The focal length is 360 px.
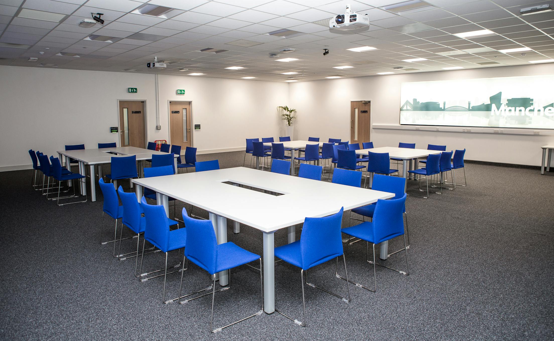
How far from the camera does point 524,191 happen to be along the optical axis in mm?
7844

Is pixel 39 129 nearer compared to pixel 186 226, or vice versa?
pixel 186 226

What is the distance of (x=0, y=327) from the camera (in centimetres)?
291

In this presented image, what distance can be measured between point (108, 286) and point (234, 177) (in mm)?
2209

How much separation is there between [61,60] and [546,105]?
1339cm

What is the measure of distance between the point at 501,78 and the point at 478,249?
884cm

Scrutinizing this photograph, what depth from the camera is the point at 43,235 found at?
5098mm

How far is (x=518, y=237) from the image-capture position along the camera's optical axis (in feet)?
16.2

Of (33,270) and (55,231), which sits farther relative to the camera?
(55,231)

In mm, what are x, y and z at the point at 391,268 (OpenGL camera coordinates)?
(1256, -1072, -3986)

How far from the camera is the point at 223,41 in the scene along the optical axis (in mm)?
7309

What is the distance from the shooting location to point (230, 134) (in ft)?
51.6

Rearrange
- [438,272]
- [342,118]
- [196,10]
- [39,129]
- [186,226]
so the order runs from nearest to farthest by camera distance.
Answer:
[186,226]
[438,272]
[196,10]
[39,129]
[342,118]

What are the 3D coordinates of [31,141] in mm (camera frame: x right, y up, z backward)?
(-7445, 882, -11055)

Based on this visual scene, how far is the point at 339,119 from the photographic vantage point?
1563cm

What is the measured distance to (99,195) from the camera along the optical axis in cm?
753

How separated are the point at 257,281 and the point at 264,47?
568cm

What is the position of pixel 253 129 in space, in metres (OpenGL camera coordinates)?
(-1.08, 1.84, -16.50)

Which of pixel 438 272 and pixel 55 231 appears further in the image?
pixel 55 231

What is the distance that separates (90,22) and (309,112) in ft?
39.4

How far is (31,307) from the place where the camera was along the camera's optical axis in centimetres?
321

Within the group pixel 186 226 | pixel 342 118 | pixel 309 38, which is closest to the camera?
pixel 186 226

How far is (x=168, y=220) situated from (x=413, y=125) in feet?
38.4
